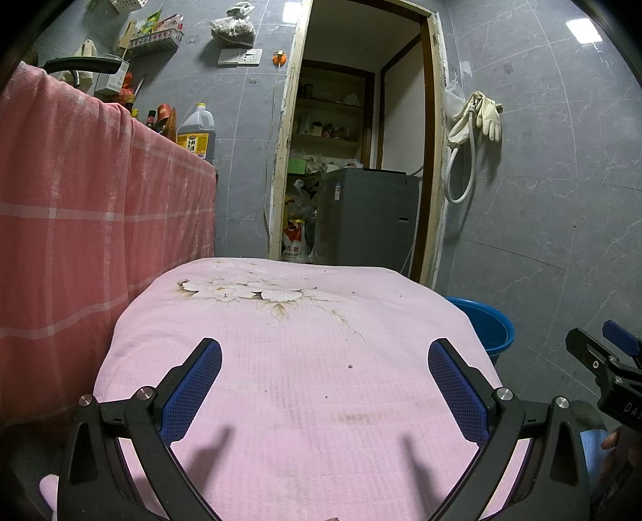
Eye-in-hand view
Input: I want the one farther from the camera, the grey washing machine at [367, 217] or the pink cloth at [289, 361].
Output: It would be the grey washing machine.
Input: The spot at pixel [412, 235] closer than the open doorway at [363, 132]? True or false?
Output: true
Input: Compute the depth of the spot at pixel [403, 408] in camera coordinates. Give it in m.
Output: I'd estimate 0.144 metres.
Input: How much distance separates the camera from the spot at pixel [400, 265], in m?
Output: The spot at pixel [400, 265] sits about 1.466 metres away.
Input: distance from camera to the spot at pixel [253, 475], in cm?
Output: The depth is 9.0 centimetres.
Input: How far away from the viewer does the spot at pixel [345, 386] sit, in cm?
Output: Roughly 16.0 centimetres from the viewpoint.
